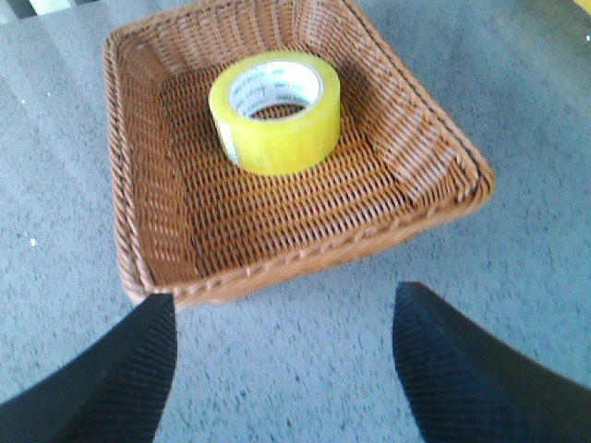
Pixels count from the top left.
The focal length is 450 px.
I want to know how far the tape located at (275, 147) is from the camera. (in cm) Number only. 35.1
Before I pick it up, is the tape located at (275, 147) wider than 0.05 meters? Yes
